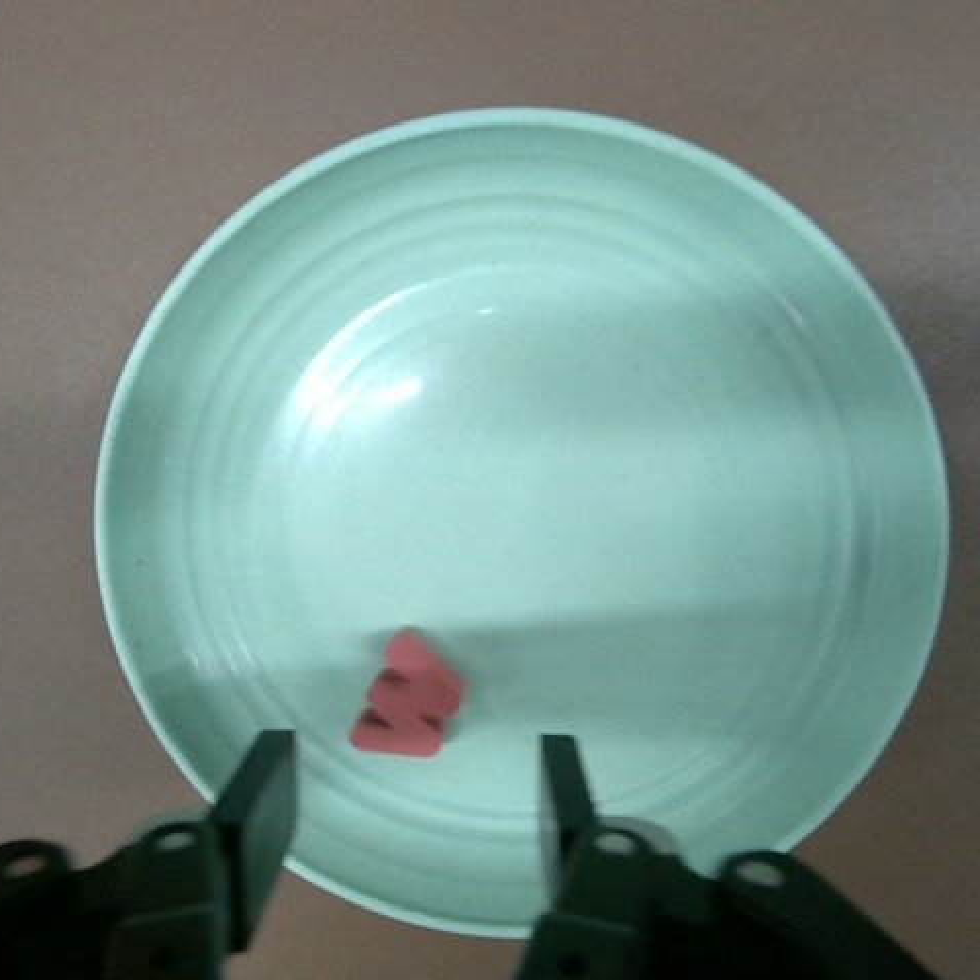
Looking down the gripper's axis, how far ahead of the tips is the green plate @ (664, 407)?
Something like 3.9 cm.
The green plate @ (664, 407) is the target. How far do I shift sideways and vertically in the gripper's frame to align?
It's 5.9 cm right and 8.2 cm up in the gripper's frame.
